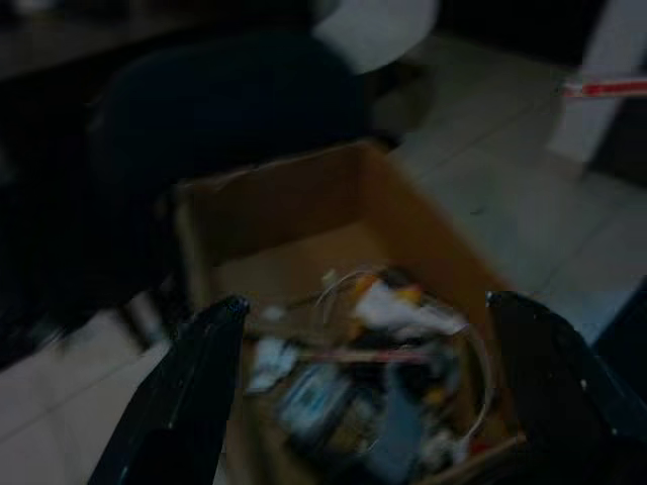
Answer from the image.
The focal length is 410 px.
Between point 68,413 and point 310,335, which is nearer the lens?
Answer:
point 310,335
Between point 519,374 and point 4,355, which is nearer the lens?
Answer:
point 519,374
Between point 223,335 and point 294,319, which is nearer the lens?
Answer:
point 223,335
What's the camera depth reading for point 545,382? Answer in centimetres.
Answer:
8.2 centimeters
